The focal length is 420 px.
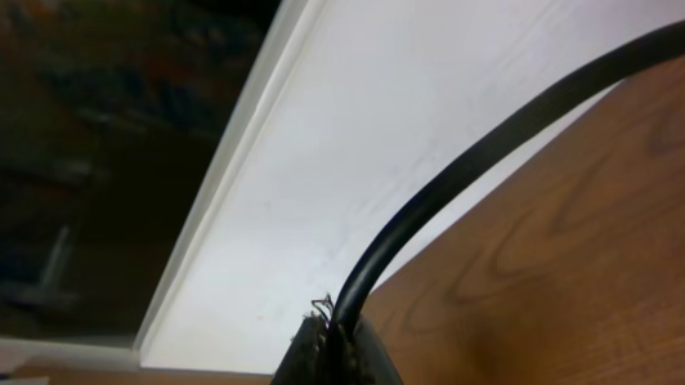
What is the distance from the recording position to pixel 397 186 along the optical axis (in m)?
0.59

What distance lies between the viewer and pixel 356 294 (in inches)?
3.62

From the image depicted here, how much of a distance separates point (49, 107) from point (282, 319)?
1088 mm

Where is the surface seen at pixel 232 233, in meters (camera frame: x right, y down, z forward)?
(-0.168, 0.063, 0.629)

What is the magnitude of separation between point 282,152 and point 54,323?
844mm

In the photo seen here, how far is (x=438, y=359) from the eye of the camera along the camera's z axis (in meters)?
0.63

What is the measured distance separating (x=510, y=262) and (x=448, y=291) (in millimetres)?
120

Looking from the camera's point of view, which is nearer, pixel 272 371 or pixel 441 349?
pixel 441 349

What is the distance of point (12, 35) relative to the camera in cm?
143.0

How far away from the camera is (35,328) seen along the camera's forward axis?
0.94m

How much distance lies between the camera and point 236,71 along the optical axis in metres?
1.91

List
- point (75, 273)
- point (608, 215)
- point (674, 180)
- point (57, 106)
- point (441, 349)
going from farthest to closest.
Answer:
point (57, 106)
point (75, 273)
point (441, 349)
point (608, 215)
point (674, 180)

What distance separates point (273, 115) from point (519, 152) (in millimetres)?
337

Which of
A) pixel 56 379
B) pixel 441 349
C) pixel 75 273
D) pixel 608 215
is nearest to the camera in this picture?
pixel 608 215

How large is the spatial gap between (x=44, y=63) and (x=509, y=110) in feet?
5.19

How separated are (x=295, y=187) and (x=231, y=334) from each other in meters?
0.51

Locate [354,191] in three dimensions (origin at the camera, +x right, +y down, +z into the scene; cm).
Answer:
(1.7, -0.2, 59.0)

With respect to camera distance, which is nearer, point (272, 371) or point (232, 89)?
point (272, 371)

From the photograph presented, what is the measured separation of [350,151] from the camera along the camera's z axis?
0.53 m

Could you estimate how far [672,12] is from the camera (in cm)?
43.3

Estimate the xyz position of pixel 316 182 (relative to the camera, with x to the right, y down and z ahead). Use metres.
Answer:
(-0.036, -0.014, 0.566)

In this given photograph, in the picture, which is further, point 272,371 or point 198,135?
point 198,135

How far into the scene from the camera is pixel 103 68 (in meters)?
1.55
